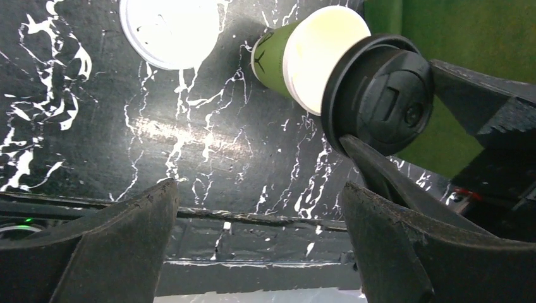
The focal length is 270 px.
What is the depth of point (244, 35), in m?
0.296
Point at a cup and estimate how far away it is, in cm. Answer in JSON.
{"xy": [298, 52], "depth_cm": 20.9}
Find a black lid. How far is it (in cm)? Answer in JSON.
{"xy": [378, 91], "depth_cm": 16.9}
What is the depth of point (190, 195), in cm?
33.3
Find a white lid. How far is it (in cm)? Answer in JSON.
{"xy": [170, 26], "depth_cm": 25.0}
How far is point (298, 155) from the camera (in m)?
0.382
